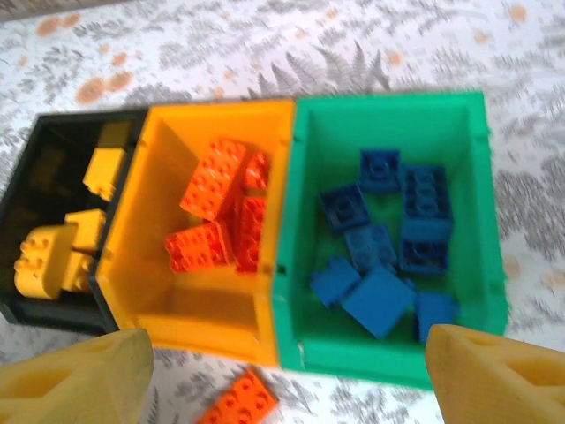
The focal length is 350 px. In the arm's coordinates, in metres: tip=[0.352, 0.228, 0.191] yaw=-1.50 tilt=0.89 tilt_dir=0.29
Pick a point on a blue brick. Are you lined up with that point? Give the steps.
Blue brick: at (346, 211)
Spot straight below the gripper: (343, 356)
Offset right in the image ≈ 0.009 m
Offset up in the image ≈ 0.104 m
Image right, in the arm's axes = (cos(yaw), sin(yaw)) = (cos(-1.50), sin(-1.50)) = (0.071, -0.997)
Image up, in the arm's axes = (-sin(yaw), cos(yaw)) = (0.997, 0.071)
Move = offset right * image right + offset up * image up = 0.009 * (0.071, -0.997) + 0.104 * (0.997, 0.071) = (0.104, -0.002) m
New position = tip + move = (0.352, 0.228) + (0.104, -0.002) = (0.456, 0.226) m
Length of the move = sqrt(0.104^2 + (-0.002)^2) = 0.104 m
Lined up (within 0.02 m)? 0.104 >= 0.02, so no
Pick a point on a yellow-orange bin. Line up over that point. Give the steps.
Yellow-orange bin: at (214, 311)
Spot straight below the gripper: (343, 356)
Offset right in the image ≈ -0.105 m
Offset up in the image ≈ 0.037 m
Image right, in the arm's axes = (cos(yaw), sin(yaw)) = (cos(-1.50), sin(-1.50)) = (0.071, -0.997)
Image up, in the arm's axes = (-sin(yaw), cos(yaw)) = (0.997, 0.071)
Move = offset right * image right + offset up * image up = -0.105 * (0.071, -0.997) + 0.037 * (0.997, 0.071) = (0.029, 0.107) m
New position = tip + move = (0.352, 0.228) + (0.029, 0.107) = (0.381, 0.335) m
Length of the move = sqrt(0.029^2 + 0.107^2) = 0.111 m
Lined up before moving (within 0.02 m)? 0.111 >= 0.02, so no
